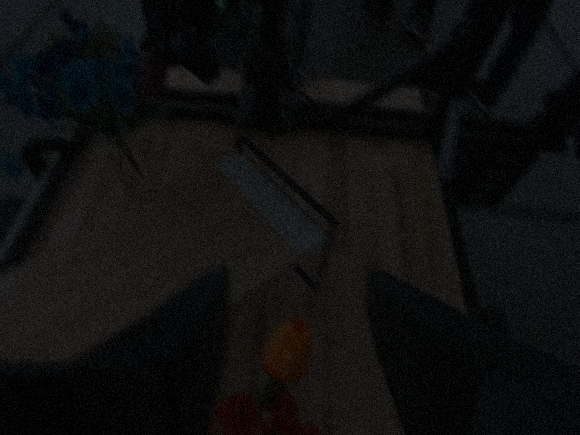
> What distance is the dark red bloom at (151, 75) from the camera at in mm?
482 millimetres
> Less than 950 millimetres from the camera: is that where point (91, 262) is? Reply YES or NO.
YES
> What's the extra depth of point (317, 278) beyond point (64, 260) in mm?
146 millimetres
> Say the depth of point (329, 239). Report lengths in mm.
513 millimetres
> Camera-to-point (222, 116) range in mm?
841 millimetres
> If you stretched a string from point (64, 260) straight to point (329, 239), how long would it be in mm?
330 millimetres
